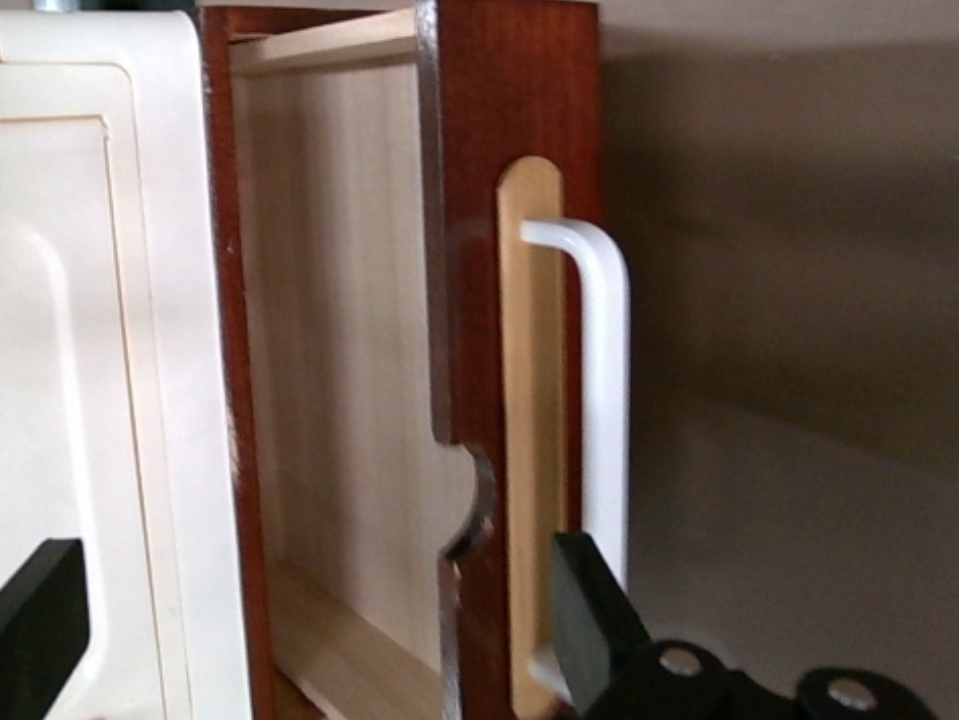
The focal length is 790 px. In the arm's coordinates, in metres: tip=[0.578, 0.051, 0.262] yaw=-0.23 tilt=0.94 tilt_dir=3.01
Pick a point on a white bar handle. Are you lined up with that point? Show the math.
White bar handle: pixel (603, 370)
Where the gripper would land if lowered straight down: (860, 287)
Offset right in the image ≈ -0.016 m
Offset up in the image ≈ -0.004 m
Image right, in the arm's axes = (cos(yaw), sin(yaw)) = (cos(-0.23), sin(-0.23)) = (0.974, -0.228)
Image up, in the arm's axes = (-sin(yaw), cos(yaw)) = (0.228, 0.974)
Move = offset right × image right + offset up × image up = -0.016 × (0.974, -0.228) + (-0.004) × (0.228, 0.974) = (-0.016, 0.000) m
Target = tip + move = (0.578, 0.051) + (-0.016, 0.000) = (0.562, 0.051) m
Length of the move = √((-0.016)² + 0.000²) = 0.016 m
Lined up (within 0.02 m)? 0.016 < 0.02, so yes
